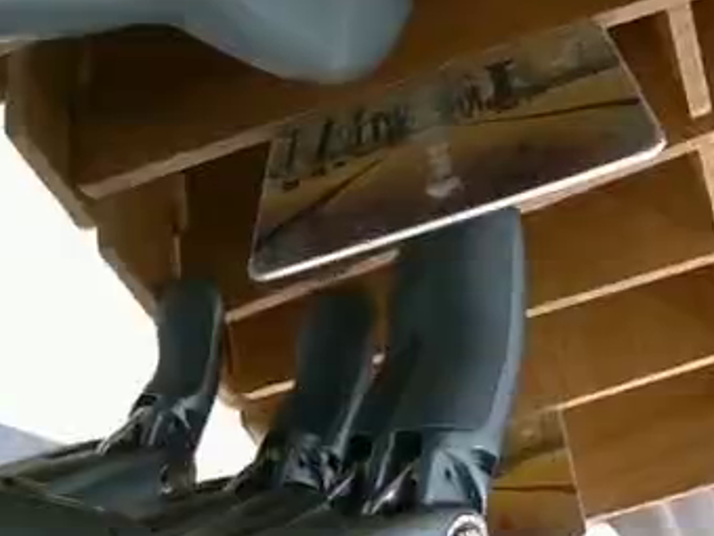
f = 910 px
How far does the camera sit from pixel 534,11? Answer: About 13.5 centimetres.
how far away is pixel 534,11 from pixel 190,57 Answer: About 6.0 centimetres.
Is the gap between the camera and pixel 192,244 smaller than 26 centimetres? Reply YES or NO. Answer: YES.
